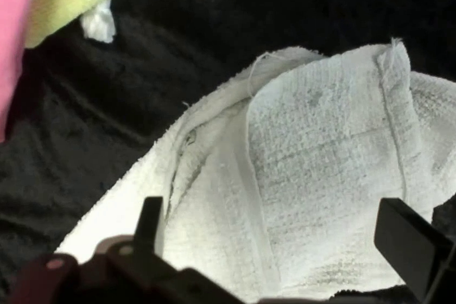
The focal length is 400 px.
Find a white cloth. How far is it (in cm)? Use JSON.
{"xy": [273, 168], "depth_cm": 20.4}
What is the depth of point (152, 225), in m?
0.13
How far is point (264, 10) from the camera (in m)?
0.21
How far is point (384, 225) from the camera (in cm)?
15.5
